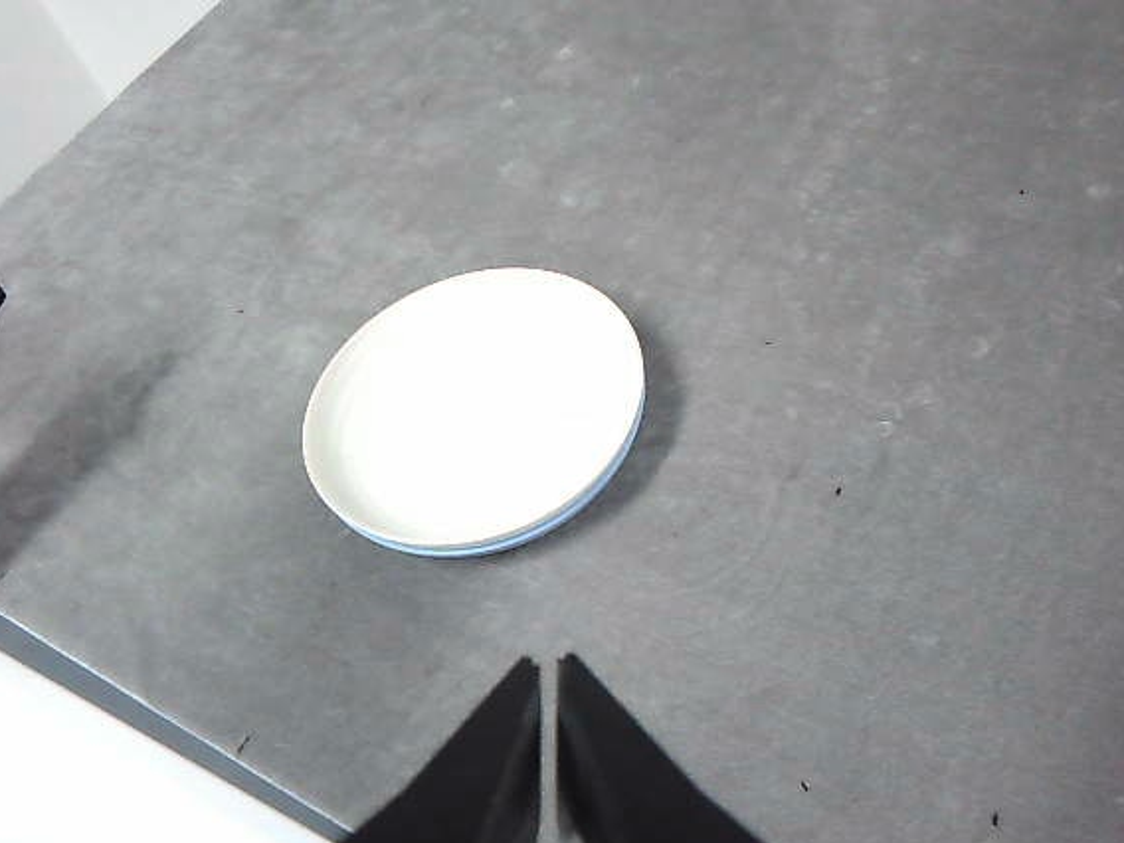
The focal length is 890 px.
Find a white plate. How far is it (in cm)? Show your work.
Pixel: (469, 420)
Edge pixels: (307, 470), (641, 359)
Span in the image = √((641 − 307)² + (470 − 359)²) = 352 px
Physical span ≈ 19.8 cm
Depth = focal length × physical span / span in the image = 890 × 19.8 / 352 = 50.1 cm
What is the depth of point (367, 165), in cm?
70.7
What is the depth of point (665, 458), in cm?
49.1
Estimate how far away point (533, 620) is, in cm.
45.5
